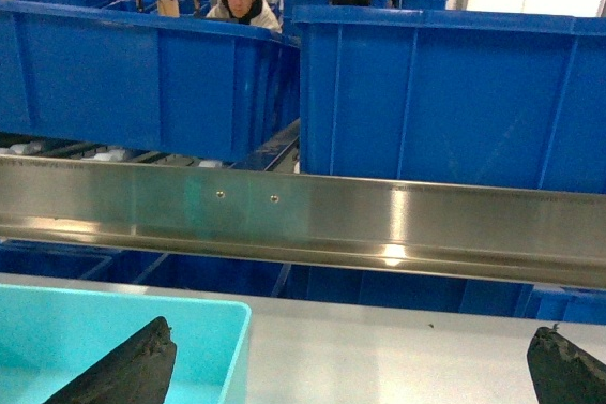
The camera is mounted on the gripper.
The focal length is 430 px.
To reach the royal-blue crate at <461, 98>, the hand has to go right.
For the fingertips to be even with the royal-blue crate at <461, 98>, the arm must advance 33 centimeters.
